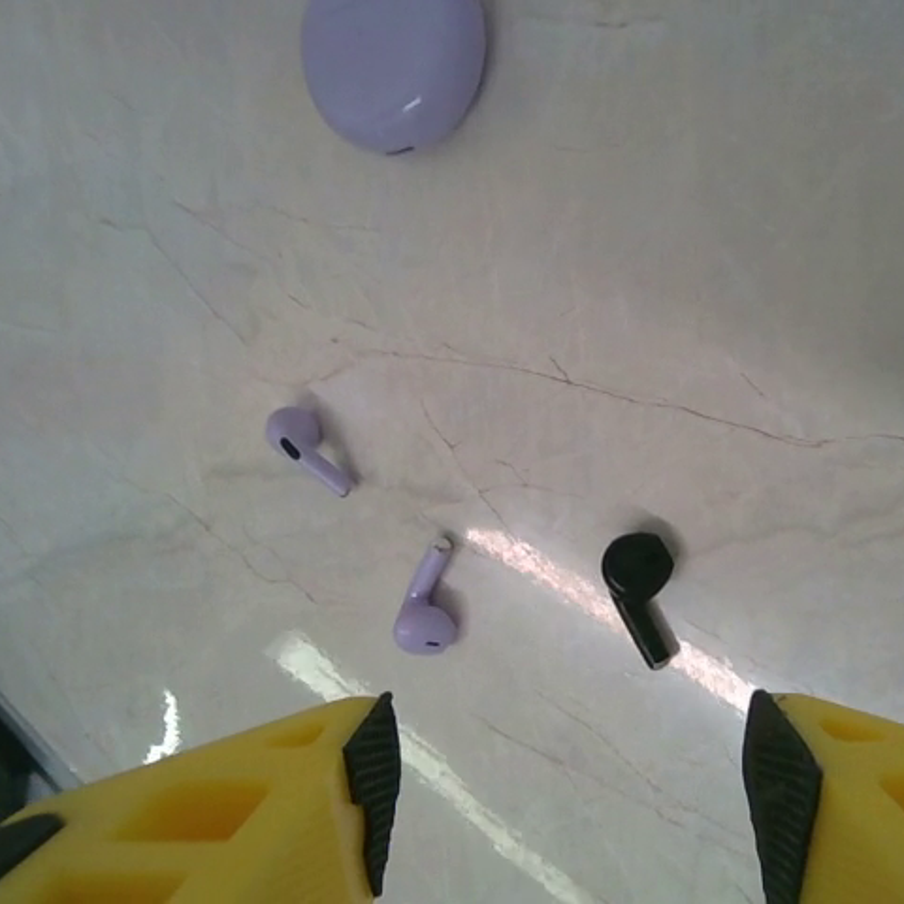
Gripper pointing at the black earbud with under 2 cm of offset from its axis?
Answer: nope
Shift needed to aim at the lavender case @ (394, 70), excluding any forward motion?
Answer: left: 4.0 cm, up: 7.7 cm
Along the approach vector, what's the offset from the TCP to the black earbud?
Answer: around 7.1 cm
